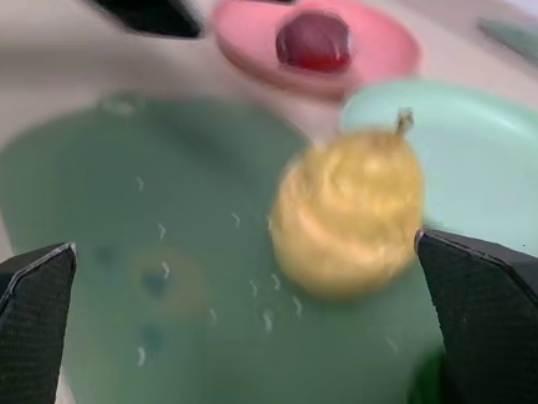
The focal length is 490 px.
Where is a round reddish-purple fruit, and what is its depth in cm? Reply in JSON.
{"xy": [313, 40], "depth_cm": 38.6}
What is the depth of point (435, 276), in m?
0.09
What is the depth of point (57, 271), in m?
0.09
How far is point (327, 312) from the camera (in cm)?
23.9
